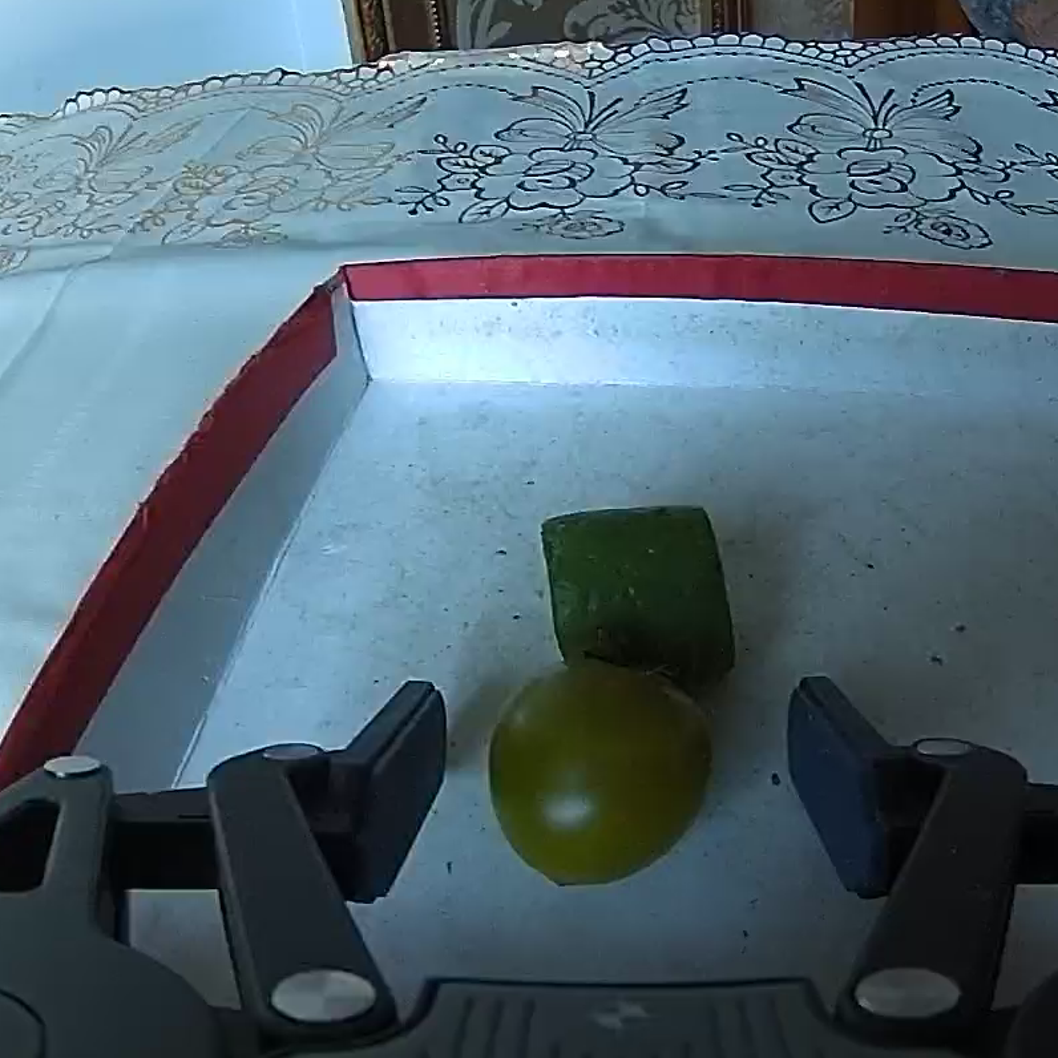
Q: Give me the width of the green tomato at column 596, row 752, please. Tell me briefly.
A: Maybe 1.3 inches.
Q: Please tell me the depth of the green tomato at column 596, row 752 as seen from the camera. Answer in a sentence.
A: It's roughly 5.4 inches from the lens.
